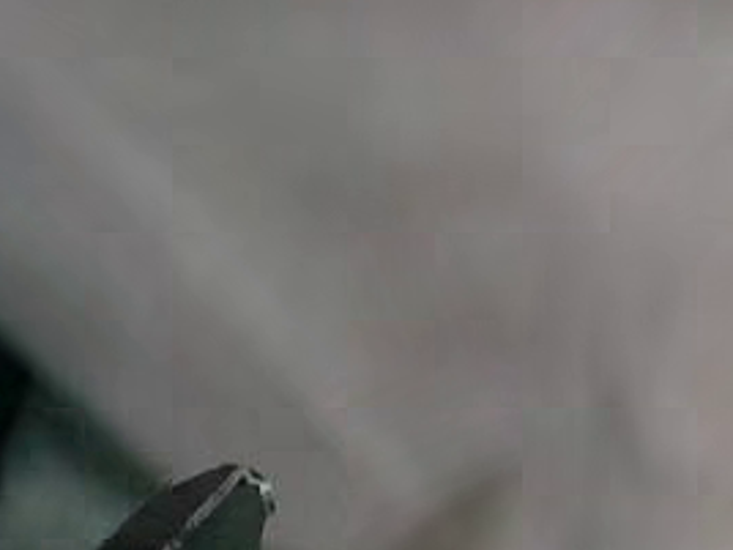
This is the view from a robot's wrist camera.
Which one's further back, point x=181, y=184 or point x=400, y=480? Tell me briefly.
I'd go with point x=400, y=480.
From where this photo was taken, how far away is point x=86, y=480? Tell me briefly.
Close to 0.166 m.
Is point x=471, y=534 less than 0.12 m from the camera? Answer yes or no.
No
I need the actual distance from point x=411, y=244 to point x=181, y=184, not the on-screen one. Tell me briefly.
My estimate is 0.030 m.
Checking: how far is point x=411, y=244 from my camera right now? Tell me briefly.
I'd estimate 0.145 m.
Quick check: how far is point x=86, y=480 from point x=384, y=463? Tell me briefly.
Estimated: 0.043 m.
